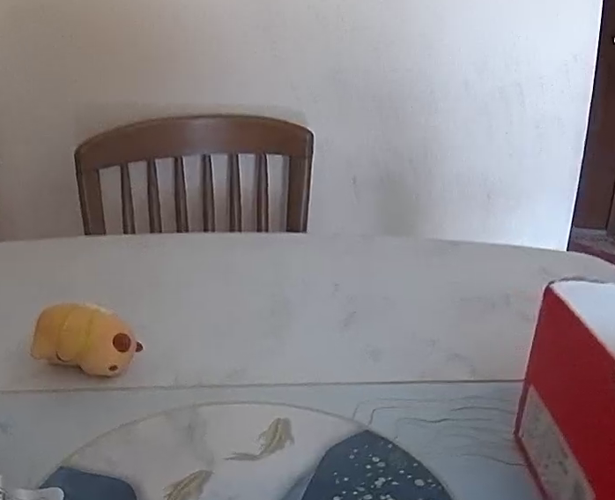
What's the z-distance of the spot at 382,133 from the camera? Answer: 1338 millimeters
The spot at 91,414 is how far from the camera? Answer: 405 millimeters
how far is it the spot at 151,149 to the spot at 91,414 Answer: 875 millimeters
